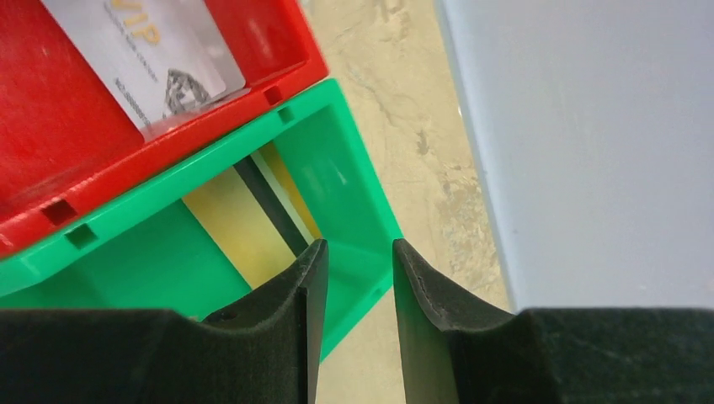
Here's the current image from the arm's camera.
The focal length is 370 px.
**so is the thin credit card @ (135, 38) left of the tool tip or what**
Yep.

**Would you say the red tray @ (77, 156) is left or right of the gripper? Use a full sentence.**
Relative to the end effector, the red tray @ (77, 156) falls on the left.

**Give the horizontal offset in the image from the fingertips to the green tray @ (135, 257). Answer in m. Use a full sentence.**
For the fingers to line up with the green tray @ (135, 257), the hand should shift 0.120 m left.

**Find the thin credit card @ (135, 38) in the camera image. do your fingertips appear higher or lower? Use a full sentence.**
In the camera image, the fingertips appear lower than the thin credit card @ (135, 38).

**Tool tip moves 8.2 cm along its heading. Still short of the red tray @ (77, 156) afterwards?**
Nope.

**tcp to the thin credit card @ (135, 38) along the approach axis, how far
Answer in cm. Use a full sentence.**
Measured along the approach axis, the fingertips are short of the thin credit card @ (135, 38) by 9.5 cm.

